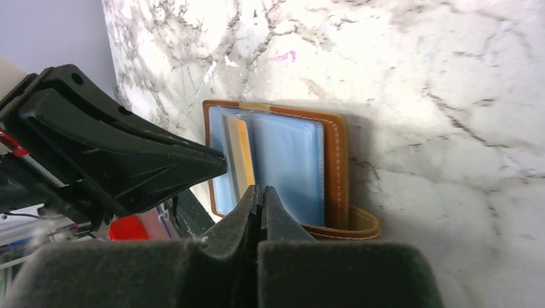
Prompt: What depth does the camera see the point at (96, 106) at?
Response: About 17.4 centimetres.

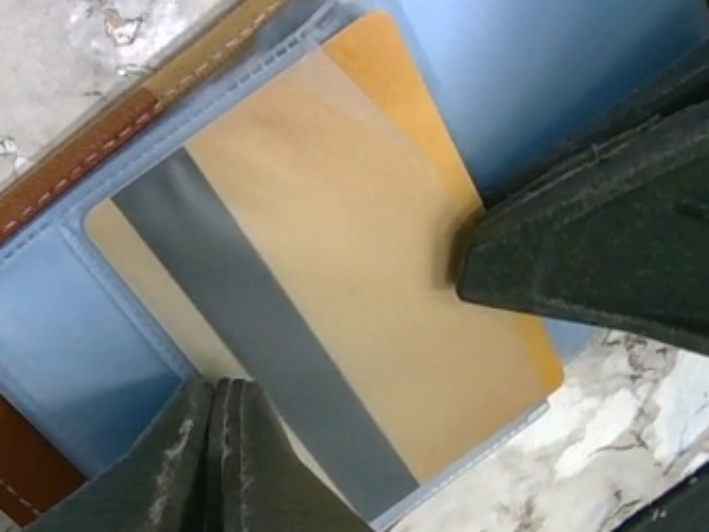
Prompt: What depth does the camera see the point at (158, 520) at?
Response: About 8.6 centimetres.

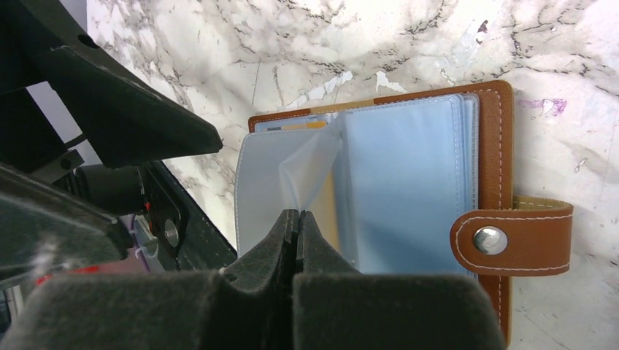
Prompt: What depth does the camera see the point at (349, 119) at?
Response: About 14.8 centimetres.

